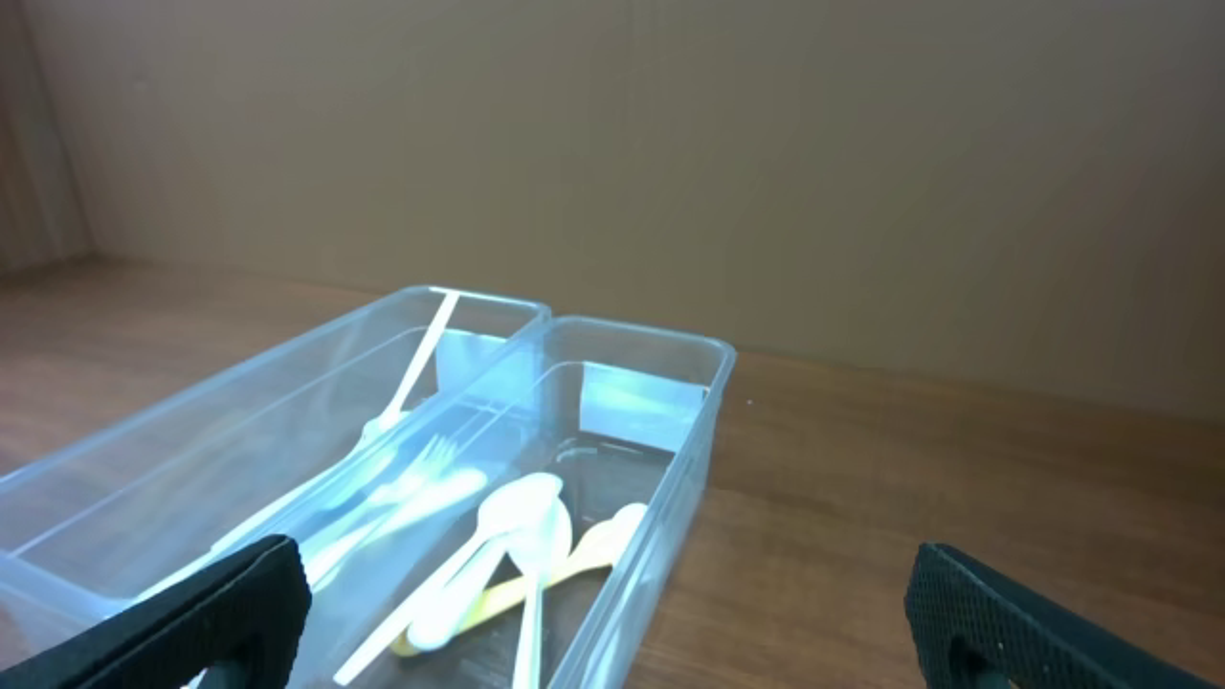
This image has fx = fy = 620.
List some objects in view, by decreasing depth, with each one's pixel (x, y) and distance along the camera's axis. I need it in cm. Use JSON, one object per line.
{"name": "clear plastic bin", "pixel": [623, 414], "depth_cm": 45.2}
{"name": "white plastic spoon", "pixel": [521, 502], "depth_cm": 37.6}
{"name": "yellow plastic spoon", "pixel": [603, 544], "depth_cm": 36.0}
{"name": "white plastic spoon", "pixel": [538, 548], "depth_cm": 34.8}
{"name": "clear plastic bin", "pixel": [102, 523], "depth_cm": 32.4}
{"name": "white plastic spoon", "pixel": [435, 626], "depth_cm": 29.5}

